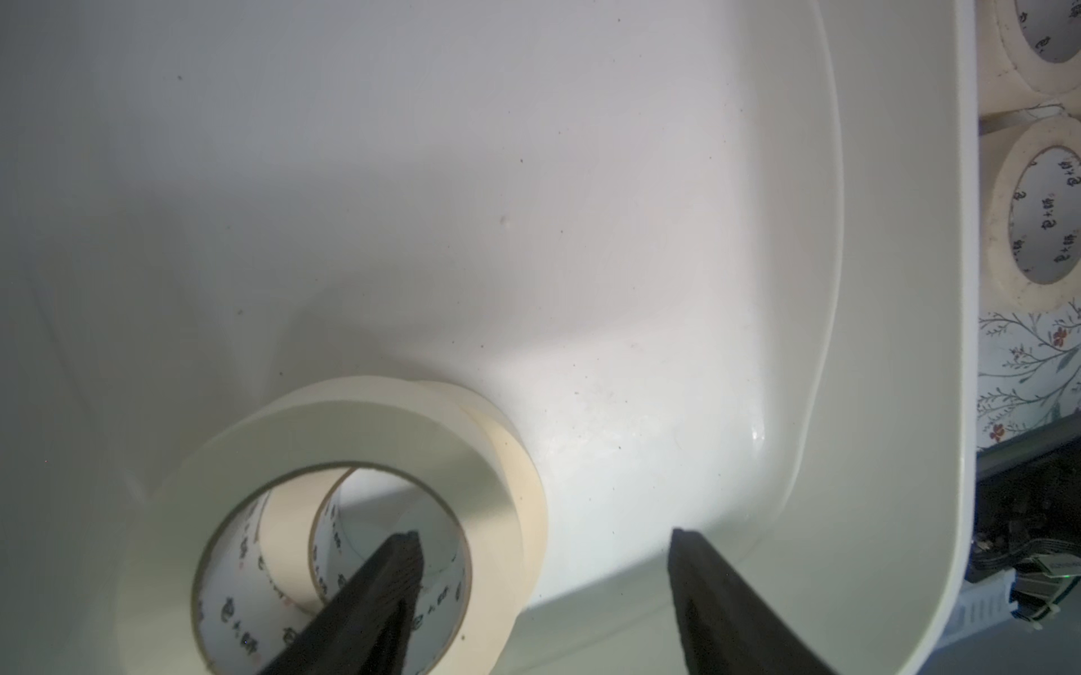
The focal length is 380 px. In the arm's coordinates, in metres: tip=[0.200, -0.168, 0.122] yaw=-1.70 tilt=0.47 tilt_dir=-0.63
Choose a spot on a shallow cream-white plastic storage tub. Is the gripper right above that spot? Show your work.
Shallow cream-white plastic storage tub: pixel (527, 203)
Going straight down, the gripper lands at: (516, 491)
Offset right in the image ≈ 0.018 m
Offset up in the image ≈ 0.107 m
Image right, in the arm's axes = (cos(yaw), sin(yaw)) = (cos(-1.70), sin(-1.70)) = (-0.129, -0.992)
Image up, in the arm's axes = (-sin(yaw), cos(yaw)) = (0.992, -0.129)
Move = offset right × image right + offset up × image up = 0.018 × (-0.129, -0.992) + 0.107 × (0.992, -0.129) = (0.104, -0.032) m
New position = tip + move = (0.200, -0.168) + (0.104, -0.032) = (0.304, -0.200) m
Length of the move = √(0.104² + (-0.032)²) = 0.109 m
Lined up (within 0.02 m)? 0.109 ≥ 0.02, so no
